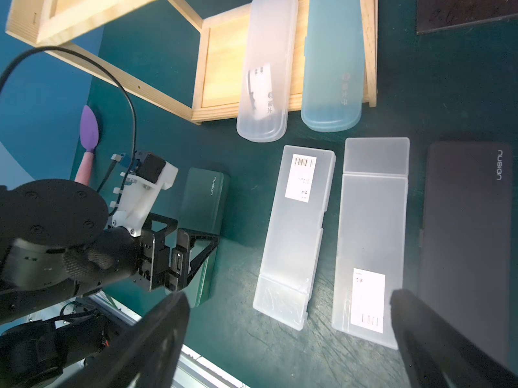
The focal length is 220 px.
What is the remaining forward travel for the fingers to reach the light blue case at 335,42?
262 mm
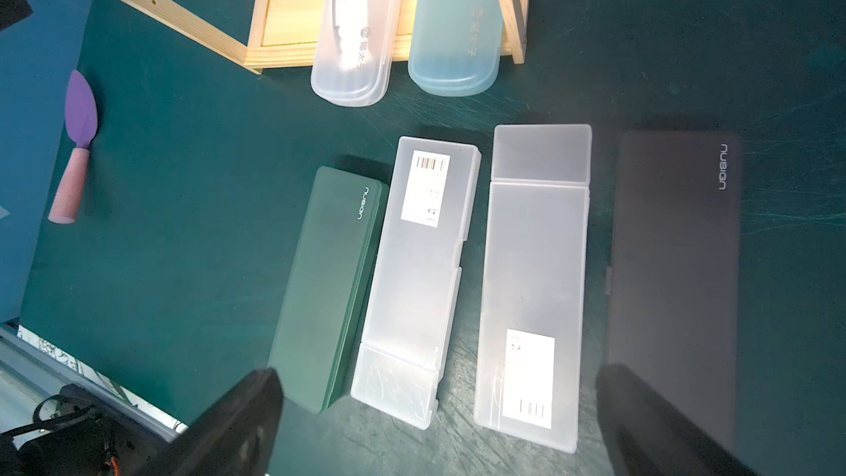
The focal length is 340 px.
What is the remaining forward travel for the fingers to reach the dark green case at 331,271?
189 mm
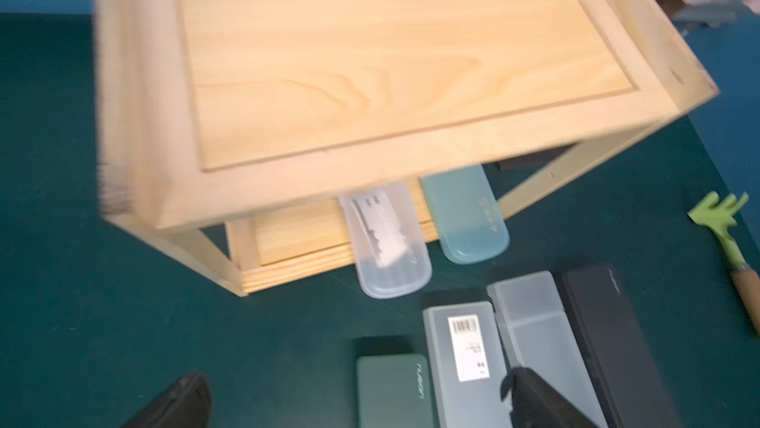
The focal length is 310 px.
What is the remaining forward travel for the fingers to reach the dark green case at 394,382?
118 mm
